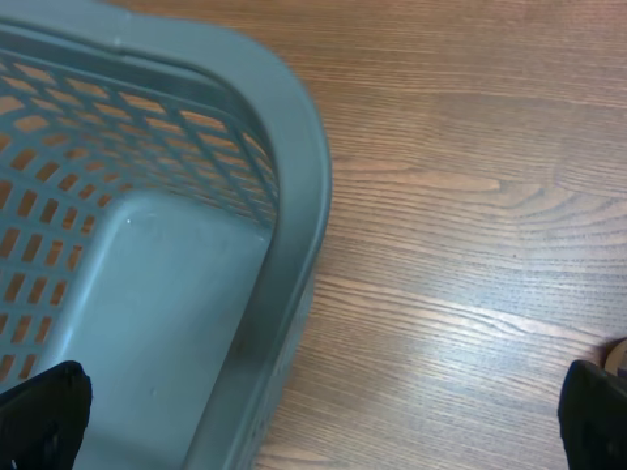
Prompt: Is the point at (399, 247) in front of the point at (209, 81), as seen from the camera?
Response: No

Prompt: the point at (529, 105) further than 0.2 m from cam
Response: Yes

Prompt: How far into the scene is the point at (195, 317), counting from the camera (m)? No need to be exact.
Response: 0.42

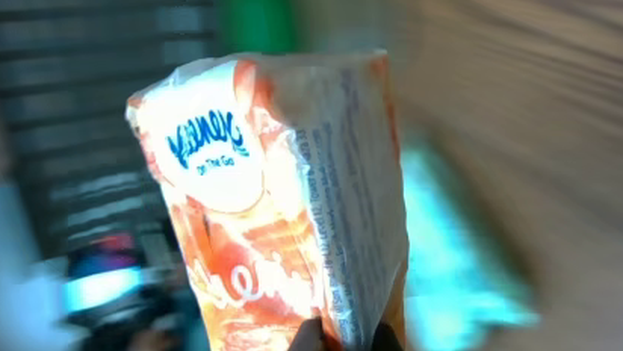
Prompt: Is the point at (26, 114) in front of the point at (564, 292), as seen from the camera?
Response: No

Prompt: the point at (604, 29) further than 0.4 m from cam
Response: No

Prompt: How far into the scene is the point at (289, 26), counting from the camera (m)? No need to be exact.
Response: 0.26

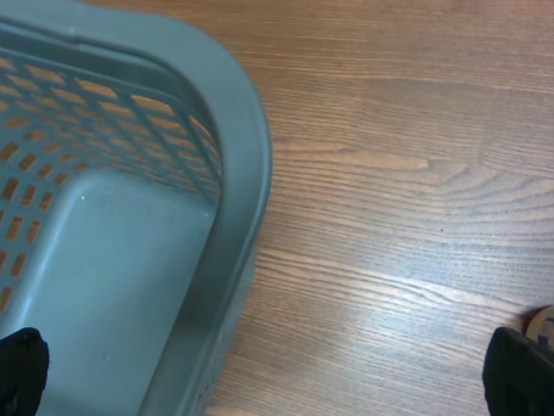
Prompt: Is the point at (484, 77) in front of the point at (6, 139), as seen from the camera?
Response: No

Prompt: the point at (235, 402) further than 0.2 m from cam
Response: Yes

Prompt: How far into the scene is the point at (343, 93), counting from the camera (m)? No need to be exact.
Response: 0.44

